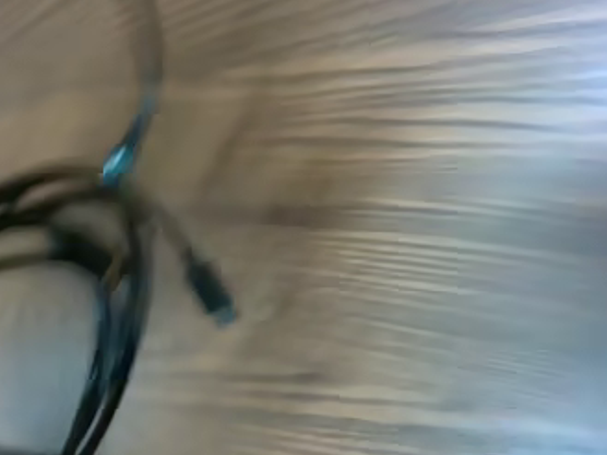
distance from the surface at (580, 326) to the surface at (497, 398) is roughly 49 mm
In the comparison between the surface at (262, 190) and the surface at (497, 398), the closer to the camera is the surface at (497, 398).
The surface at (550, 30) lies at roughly 240 mm from the camera.
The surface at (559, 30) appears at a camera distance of 239 mm.
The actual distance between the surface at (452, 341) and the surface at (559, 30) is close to 133 mm.
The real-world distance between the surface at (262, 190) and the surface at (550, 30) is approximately 148 mm.
